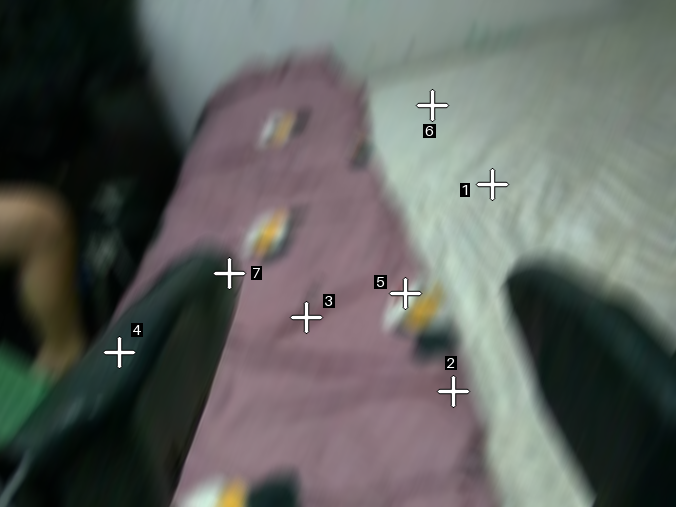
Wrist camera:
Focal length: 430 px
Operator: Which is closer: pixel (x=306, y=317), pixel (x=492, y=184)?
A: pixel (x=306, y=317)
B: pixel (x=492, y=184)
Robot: A: pixel (x=306, y=317)
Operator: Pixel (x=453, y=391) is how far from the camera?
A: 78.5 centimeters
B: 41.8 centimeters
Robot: B: 41.8 centimeters
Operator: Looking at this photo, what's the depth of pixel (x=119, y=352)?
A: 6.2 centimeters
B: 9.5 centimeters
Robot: A: 6.2 centimeters
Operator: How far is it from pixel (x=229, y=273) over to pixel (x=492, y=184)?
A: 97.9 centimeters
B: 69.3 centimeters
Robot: B: 69.3 centimeters
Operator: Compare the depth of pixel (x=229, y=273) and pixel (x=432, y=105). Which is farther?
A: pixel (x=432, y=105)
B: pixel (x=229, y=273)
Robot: A: pixel (x=432, y=105)
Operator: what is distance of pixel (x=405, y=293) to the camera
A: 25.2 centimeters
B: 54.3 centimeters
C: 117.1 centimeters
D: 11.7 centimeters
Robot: B: 54.3 centimeters
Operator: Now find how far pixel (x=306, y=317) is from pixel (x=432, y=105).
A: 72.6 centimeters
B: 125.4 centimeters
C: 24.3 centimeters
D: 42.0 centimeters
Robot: A: 72.6 centimeters
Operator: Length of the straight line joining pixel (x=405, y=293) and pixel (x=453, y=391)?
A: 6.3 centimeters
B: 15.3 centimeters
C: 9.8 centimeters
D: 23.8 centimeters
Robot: B: 15.3 centimeters
